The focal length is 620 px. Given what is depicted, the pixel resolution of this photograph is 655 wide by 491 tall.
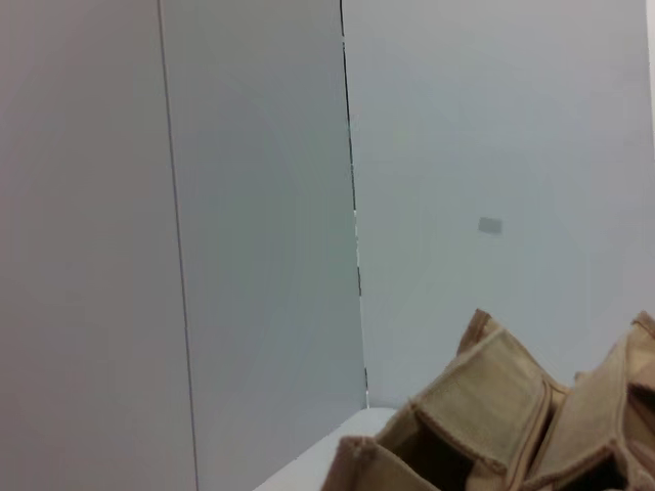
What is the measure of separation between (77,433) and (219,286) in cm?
20.4

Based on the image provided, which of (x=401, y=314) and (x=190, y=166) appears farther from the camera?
(x=401, y=314)

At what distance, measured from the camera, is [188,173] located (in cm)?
59.0

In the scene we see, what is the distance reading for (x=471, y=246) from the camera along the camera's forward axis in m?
0.86

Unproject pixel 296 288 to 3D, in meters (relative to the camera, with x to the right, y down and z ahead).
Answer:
(-0.030, 0.050, 0.769)

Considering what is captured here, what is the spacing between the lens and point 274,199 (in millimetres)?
726

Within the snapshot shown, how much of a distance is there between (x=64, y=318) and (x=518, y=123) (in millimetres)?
606

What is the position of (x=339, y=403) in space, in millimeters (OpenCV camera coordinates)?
(26, 215, 863)

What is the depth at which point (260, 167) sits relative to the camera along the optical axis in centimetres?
70.0

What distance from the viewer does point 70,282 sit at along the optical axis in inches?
18.40

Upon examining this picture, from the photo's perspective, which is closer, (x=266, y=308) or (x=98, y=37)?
(x=98, y=37)

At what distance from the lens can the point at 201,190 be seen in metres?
0.60

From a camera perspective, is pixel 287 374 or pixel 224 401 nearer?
pixel 224 401

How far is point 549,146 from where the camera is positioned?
800 millimetres

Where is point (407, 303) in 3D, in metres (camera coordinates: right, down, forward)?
(0.126, 0.080, 0.905)

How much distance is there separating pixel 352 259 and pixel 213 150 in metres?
0.35

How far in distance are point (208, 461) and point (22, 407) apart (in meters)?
0.22

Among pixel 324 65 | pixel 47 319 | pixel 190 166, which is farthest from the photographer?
pixel 324 65

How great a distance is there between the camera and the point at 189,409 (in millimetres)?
585

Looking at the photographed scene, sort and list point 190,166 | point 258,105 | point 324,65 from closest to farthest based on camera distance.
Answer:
1. point 190,166
2. point 258,105
3. point 324,65

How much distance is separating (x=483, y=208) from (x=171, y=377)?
19.05 inches

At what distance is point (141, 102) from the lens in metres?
0.54
